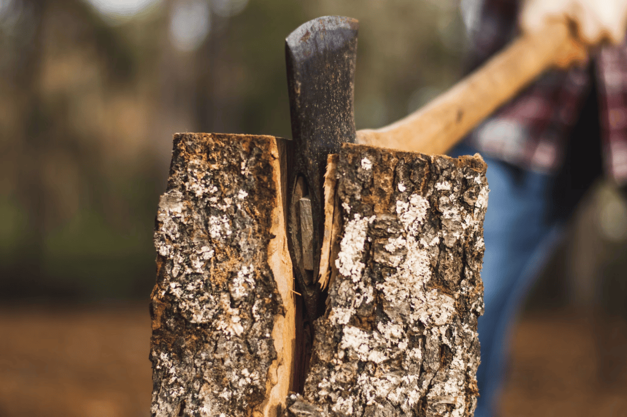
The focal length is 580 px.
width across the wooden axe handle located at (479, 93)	1.5 inches
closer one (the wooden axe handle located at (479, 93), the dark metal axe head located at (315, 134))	the dark metal axe head
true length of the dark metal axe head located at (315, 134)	7.8 inches
